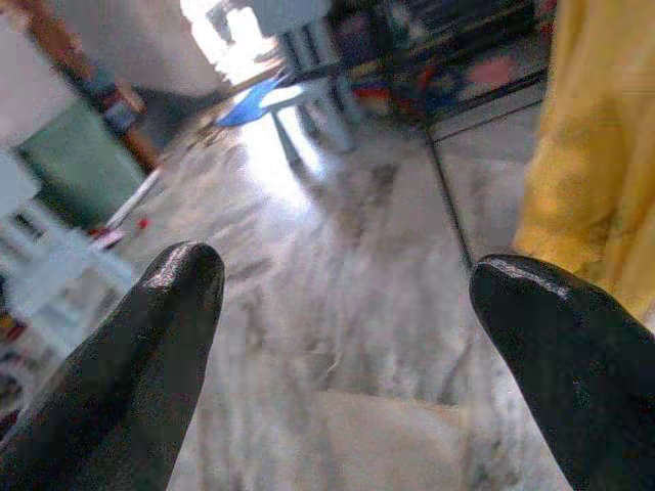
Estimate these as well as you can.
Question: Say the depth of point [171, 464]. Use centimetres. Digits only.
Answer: 7.6

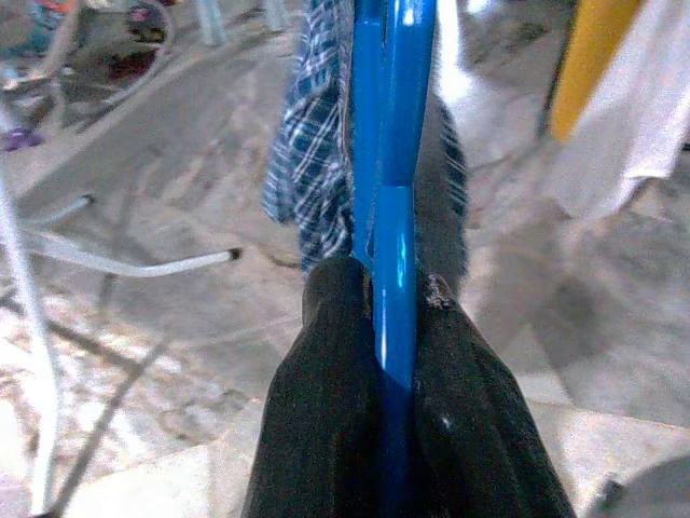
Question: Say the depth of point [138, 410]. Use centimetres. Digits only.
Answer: 80.1

